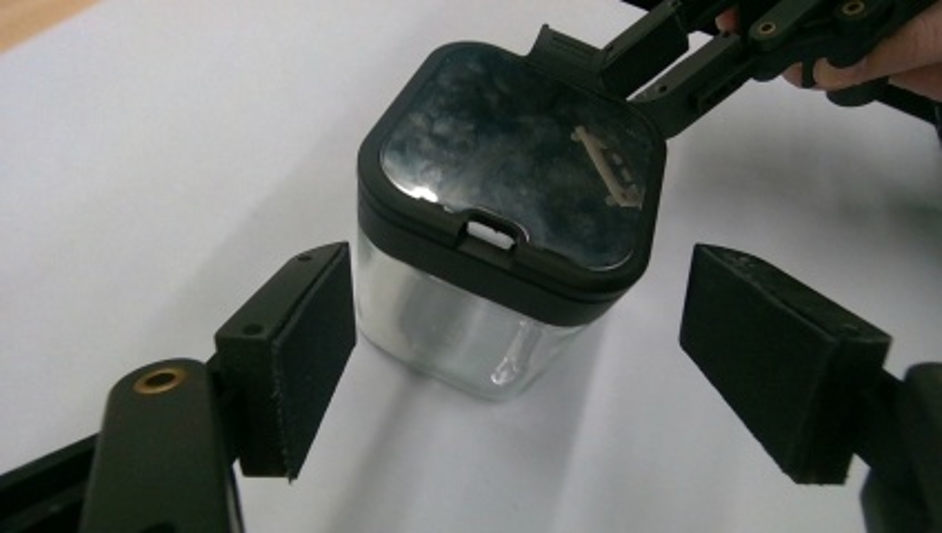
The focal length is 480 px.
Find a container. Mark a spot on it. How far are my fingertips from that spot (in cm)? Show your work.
Where the fingertips would meet: at (514, 275), depth: about 11.2 cm
Container: at (512, 161), depth: about 12.3 cm
Ahead = object depth - fingertip depth = 12.3 - 11.2 = 1.1 cm
Right of the fingertips: about 0.1 cm
Down from the fingertips: about -2.9 cm
Distance = sqrt(ahead^2 + right^2 + down^2) = sqrt(1.1^2 + 0.1^2 + (-2.9)^2) = 3.1 cm
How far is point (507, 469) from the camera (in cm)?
16.3
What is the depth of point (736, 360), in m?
0.085
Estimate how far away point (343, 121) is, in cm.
23.8
